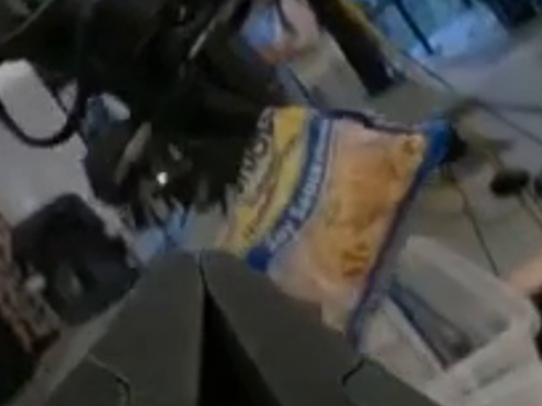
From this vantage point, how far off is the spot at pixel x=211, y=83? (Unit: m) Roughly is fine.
0.52m
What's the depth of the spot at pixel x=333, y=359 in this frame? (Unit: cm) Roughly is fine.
8cm
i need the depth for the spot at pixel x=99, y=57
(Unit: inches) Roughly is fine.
20in
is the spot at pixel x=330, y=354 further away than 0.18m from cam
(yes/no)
No
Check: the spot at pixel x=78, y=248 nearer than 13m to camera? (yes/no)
Yes
